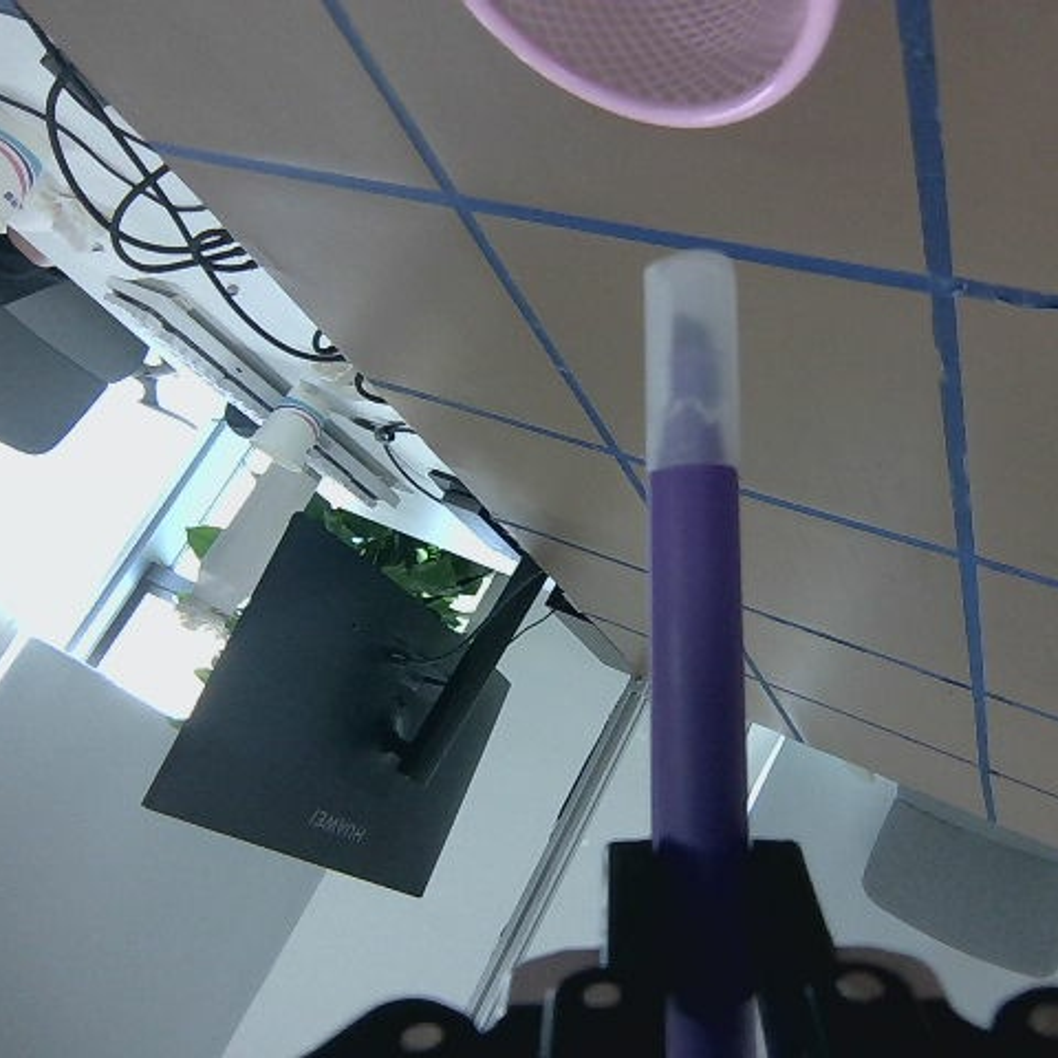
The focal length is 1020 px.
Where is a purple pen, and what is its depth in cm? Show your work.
Pixel: (693, 351)
Opposite edges: (651, 655), (742, 654)
Size in the image = √((742 − 651)² + (655 − 654)²) = 91 px
Physical size ≈ 1.4 cm
Depth = focal length × physical size ÷ size in the image = 1020 × 1.4 ÷ 91 = 15.7 cm
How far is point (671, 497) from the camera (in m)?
0.16
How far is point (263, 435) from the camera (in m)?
1.19
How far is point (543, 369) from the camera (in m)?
0.63
